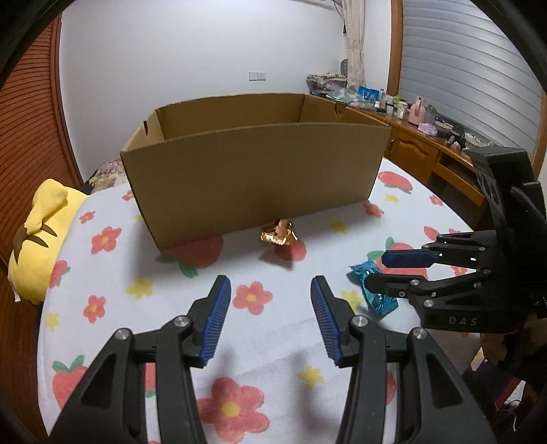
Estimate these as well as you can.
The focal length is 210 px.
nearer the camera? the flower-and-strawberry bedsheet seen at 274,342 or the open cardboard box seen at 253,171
flower-and-strawberry bedsheet

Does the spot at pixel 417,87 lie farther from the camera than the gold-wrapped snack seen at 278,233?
Yes.

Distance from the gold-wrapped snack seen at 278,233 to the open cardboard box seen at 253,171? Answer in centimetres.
6.6

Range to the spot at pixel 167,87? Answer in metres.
1.399

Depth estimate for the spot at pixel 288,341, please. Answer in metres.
0.153

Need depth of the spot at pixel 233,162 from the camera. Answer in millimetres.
181

